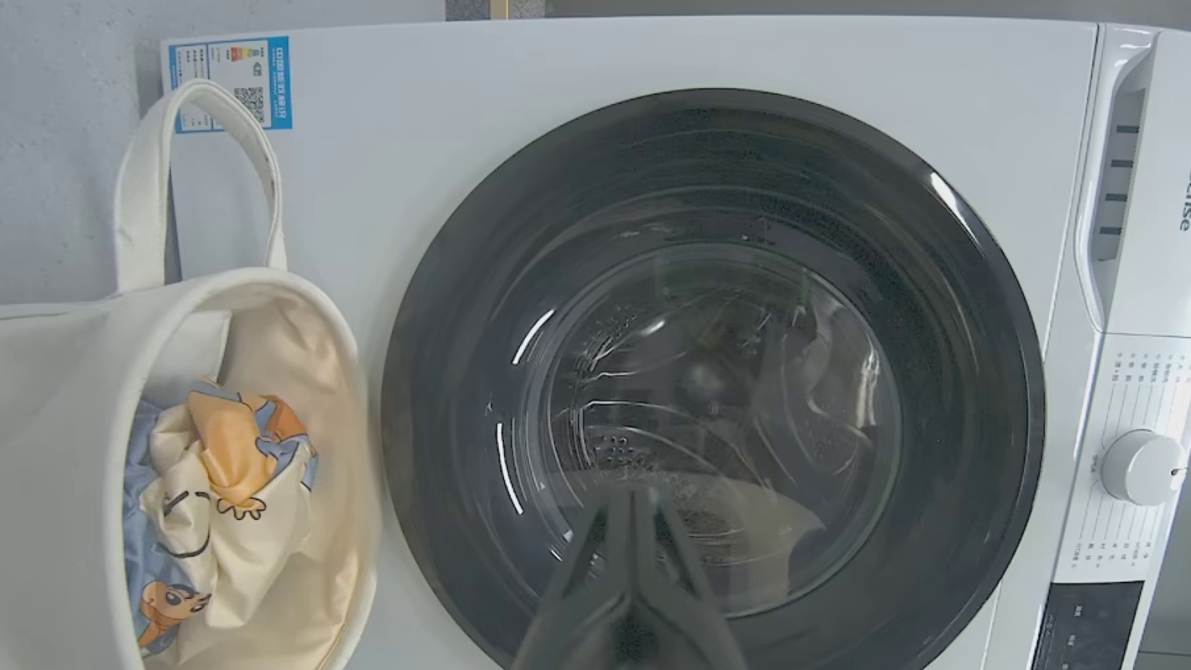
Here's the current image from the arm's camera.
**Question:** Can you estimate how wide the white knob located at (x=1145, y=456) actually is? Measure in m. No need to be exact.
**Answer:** ~0.06 meters

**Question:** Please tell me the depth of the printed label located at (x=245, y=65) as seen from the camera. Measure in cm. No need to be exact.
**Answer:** ~49 centimeters

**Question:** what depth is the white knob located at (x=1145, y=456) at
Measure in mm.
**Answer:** ~467 millimeters

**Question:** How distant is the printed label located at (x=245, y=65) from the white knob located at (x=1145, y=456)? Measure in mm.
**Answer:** ~741 millimeters

